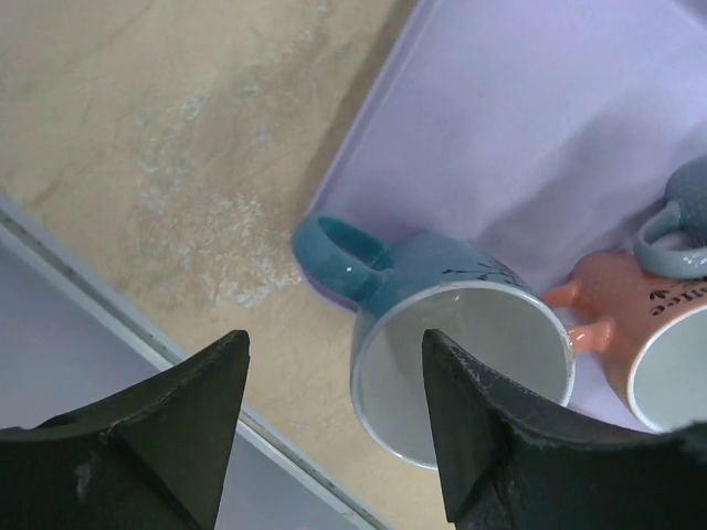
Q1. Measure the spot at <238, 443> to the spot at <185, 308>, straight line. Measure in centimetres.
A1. About 12.0 centimetres

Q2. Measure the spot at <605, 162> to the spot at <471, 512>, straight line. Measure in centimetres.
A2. About 20.8 centimetres

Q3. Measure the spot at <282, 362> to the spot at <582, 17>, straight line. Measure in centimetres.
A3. About 25.1 centimetres

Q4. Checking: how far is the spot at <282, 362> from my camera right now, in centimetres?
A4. About 27.8 centimetres

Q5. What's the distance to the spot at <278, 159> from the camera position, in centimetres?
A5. About 23.0 centimetres

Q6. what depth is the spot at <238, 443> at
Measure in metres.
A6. About 0.317 metres

